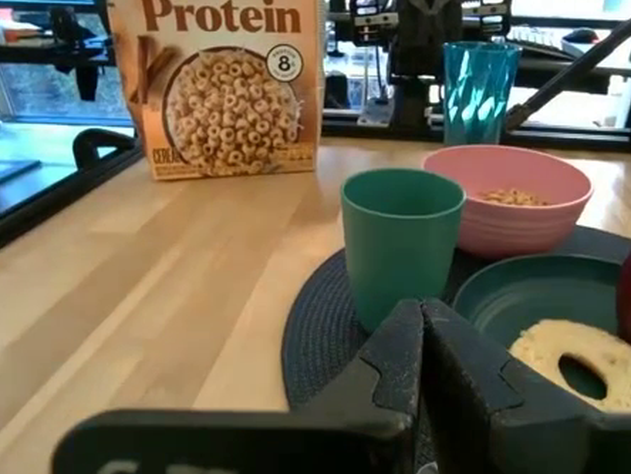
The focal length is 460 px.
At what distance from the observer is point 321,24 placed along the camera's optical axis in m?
0.530

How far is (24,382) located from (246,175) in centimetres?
34.5

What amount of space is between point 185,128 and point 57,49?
5.941 ft

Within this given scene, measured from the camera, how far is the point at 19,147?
3.337 metres

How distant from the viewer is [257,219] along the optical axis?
1.579ft

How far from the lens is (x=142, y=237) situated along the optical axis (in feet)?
1.499

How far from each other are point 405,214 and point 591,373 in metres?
0.158

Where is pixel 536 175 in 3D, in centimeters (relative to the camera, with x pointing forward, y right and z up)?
(43.0, 21.8, 6.0)

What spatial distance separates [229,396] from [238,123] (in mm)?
366

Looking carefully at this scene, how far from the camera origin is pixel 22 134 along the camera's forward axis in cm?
359.9

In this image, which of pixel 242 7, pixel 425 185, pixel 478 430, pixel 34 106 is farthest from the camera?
pixel 34 106

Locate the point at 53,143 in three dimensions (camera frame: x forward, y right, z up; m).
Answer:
(3.398, -1.790, 0.648)

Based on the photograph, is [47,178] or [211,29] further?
[47,178]

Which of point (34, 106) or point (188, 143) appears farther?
point (34, 106)

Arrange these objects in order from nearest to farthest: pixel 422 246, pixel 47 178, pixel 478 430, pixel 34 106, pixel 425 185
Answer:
pixel 478 430
pixel 422 246
pixel 425 185
pixel 47 178
pixel 34 106

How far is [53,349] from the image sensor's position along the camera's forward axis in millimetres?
323

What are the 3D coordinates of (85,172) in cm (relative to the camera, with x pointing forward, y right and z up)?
(55.6, -25.8, 7.3)

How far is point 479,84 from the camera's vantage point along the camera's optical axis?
0.561 metres

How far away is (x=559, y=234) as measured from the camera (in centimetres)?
34.8

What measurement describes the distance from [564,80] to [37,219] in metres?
0.674

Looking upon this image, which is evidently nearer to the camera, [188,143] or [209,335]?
[209,335]

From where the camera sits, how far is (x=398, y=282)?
0.276 m

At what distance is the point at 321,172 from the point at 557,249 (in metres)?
0.305
